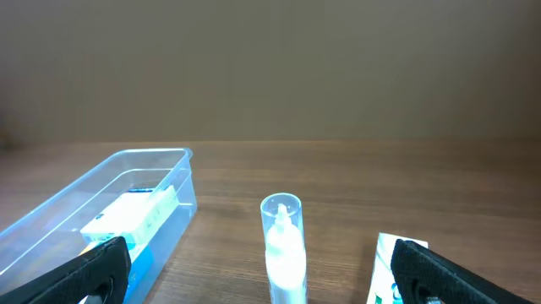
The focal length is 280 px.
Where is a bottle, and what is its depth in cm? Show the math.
Pixel: (281, 205)
Edge pixels: (265, 250), (304, 247)
Apparent span = √((304 − 265)² + (250 − 247)²) = 39 px
Real span ≈ 2.9 cm
Depth = focal length × real span / apparent span = 280 × 2.9 / 39 = 20.8 cm
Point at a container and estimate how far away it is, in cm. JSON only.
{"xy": [44, 240], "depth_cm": 30.5}
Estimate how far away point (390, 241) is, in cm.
30.0
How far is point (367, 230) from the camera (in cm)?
34.9
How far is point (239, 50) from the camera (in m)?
0.553
